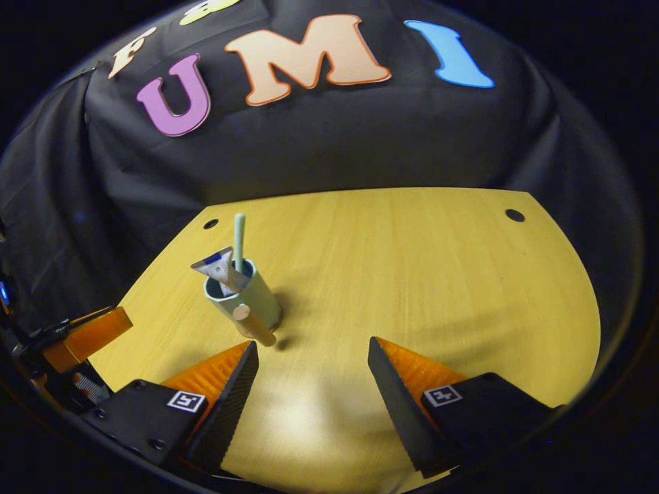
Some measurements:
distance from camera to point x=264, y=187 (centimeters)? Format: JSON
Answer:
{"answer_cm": 68.1}
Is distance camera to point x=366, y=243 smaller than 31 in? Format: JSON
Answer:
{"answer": true}
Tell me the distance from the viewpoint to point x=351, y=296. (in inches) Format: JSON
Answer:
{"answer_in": 15.9}
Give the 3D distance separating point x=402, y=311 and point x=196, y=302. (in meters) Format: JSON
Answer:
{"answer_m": 0.459}
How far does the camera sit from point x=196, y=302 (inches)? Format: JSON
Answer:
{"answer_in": 17.6}
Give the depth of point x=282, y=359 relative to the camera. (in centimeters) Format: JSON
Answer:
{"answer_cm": 31.9}
